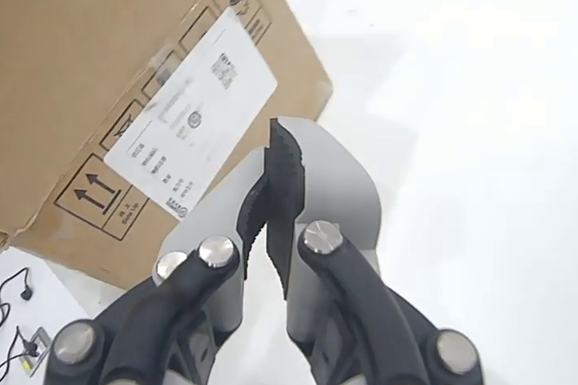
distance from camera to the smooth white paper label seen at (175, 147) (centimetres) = 24
